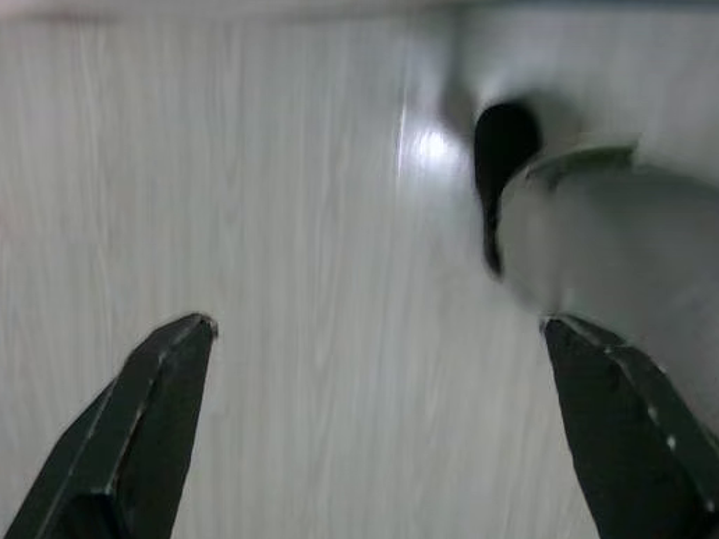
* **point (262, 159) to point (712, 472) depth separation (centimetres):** 59
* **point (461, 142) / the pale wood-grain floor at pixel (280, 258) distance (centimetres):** 25
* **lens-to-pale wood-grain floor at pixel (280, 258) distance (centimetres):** 70
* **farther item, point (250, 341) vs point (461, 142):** point (250, 341)
